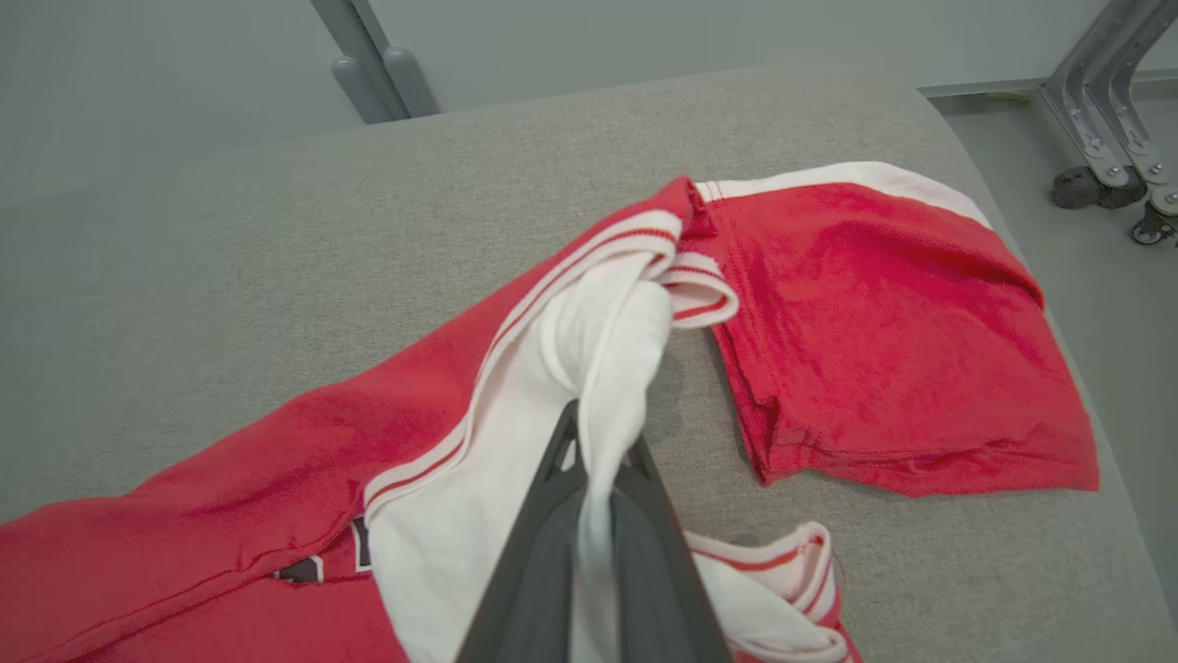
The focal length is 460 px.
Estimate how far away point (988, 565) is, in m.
0.20
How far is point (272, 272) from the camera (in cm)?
28.7
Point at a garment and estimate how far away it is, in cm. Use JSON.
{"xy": [144, 583], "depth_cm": 19.9}
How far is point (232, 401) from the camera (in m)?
0.25
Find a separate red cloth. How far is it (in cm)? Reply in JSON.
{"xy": [902, 383], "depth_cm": 18.8}
